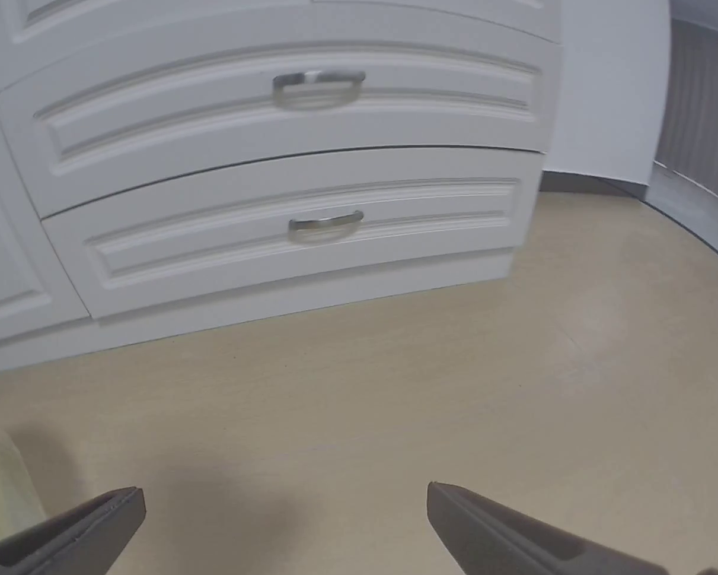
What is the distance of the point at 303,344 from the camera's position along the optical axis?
0.472 meters

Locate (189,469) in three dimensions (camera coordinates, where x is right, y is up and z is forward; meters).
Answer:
(-0.192, -0.213, 0.282)

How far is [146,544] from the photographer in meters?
0.198

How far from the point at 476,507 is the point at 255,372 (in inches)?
15.63

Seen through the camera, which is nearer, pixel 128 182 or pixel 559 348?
pixel 128 182

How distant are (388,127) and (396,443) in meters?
0.398

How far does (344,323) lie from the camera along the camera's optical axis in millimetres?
520

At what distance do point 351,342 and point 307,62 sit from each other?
15.28 inches

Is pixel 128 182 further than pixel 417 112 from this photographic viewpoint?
No

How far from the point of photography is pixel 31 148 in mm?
230

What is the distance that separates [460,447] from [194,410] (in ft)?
1.152

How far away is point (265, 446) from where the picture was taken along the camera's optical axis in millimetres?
323

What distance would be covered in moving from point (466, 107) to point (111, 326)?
655 mm

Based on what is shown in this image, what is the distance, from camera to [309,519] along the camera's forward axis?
0.844ft

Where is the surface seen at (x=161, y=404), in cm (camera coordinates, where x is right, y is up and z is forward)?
(-27.5, -16.2, 35.2)

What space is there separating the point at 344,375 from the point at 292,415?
0.321 feet

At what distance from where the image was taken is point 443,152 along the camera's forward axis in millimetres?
449

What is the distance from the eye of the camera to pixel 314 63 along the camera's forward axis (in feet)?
1.073

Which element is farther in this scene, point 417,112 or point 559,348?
point 559,348

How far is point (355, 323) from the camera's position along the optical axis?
20.53 inches

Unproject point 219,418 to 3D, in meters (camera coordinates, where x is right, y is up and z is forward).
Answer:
(-0.178, -0.170, 0.346)
